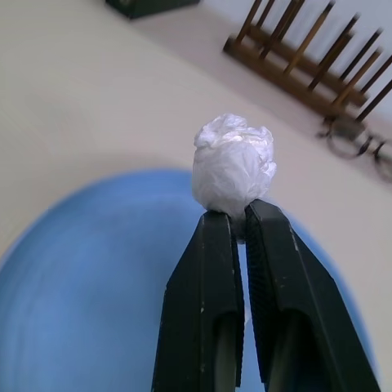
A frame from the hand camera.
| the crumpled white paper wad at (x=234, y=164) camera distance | 3.5 inches |
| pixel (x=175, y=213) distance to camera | 8.7 inches |
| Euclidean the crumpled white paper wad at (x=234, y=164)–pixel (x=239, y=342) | 1.8 inches |
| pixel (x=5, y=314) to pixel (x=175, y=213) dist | 4.5 inches |
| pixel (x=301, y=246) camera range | 2.8 inches |
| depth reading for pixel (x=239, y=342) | 2.5 inches |
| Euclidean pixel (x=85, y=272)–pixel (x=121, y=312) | 1.1 inches |
